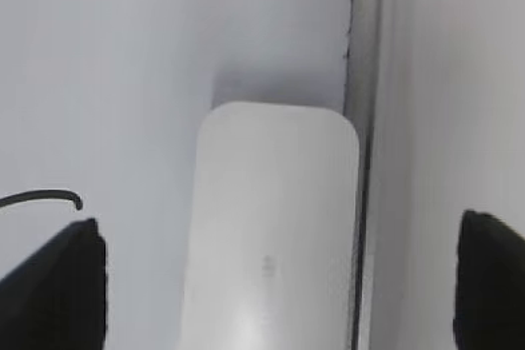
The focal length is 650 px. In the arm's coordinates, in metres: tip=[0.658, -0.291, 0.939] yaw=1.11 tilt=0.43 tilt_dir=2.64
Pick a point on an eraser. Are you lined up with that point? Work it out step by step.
Eraser: pixel (279, 223)
Where the gripper would land: (266, 188)
Gap right in the image ≈ 0.005 m
Gap up in the image ≈ -0.014 m
Image right, in the arm's axes = (cos(yaw), sin(yaw)) = (cos(1.11), sin(1.11)) = (0.445, 0.896)
Image up, in the arm's axes = (-sin(yaw), cos(yaw)) = (-0.896, 0.445)
Move = gap right × image right + gap up × image up = 0.005 × (0.445, 0.896) + (-0.014) × (-0.896, 0.445) = (0.015, -0.002) m
Target = tip + move = (0.658, -0.291) + (0.015, -0.002) = (0.673, -0.293) m
Length of the move = √(0.015² + (-0.002)²) = 0.015 m
Lined up (within 0.02 m)? 0.015 < 0.02, so yes
